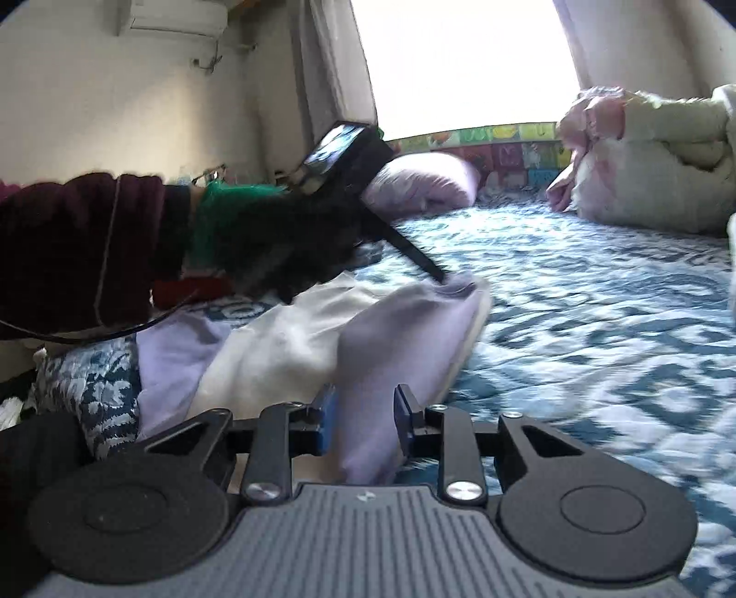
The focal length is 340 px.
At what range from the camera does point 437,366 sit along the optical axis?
0.820ft

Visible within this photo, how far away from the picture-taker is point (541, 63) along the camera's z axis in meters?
1.315

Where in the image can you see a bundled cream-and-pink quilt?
[644, 161]

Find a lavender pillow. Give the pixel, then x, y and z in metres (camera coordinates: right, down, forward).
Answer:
[423, 183], at (0.241, -0.516, 1.312)

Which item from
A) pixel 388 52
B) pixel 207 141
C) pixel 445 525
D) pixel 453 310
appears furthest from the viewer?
pixel 207 141

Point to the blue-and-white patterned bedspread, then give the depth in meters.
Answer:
(574,299), 0.347 meters

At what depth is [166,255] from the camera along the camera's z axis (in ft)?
0.809

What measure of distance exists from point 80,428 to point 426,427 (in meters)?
0.430

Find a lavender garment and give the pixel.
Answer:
(405, 322)

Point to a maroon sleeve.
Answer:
[77, 248]

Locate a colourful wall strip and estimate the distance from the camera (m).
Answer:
(497, 137), 1.541 m

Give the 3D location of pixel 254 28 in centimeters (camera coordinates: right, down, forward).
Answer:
(-86.7, -222.0, 190.3)

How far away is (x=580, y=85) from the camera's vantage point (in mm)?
1207

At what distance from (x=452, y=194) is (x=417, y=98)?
0.858m

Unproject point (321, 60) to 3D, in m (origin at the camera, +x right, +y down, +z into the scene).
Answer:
(-0.268, -1.574, 1.722)

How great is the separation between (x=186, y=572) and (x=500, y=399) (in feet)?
0.725

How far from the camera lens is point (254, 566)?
3.8 cm

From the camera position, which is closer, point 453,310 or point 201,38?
point 453,310

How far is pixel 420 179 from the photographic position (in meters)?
1.315

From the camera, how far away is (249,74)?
208.5 centimetres

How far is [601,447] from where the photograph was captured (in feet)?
0.493

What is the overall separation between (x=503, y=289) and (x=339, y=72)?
197.0 centimetres

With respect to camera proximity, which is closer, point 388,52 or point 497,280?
point 497,280
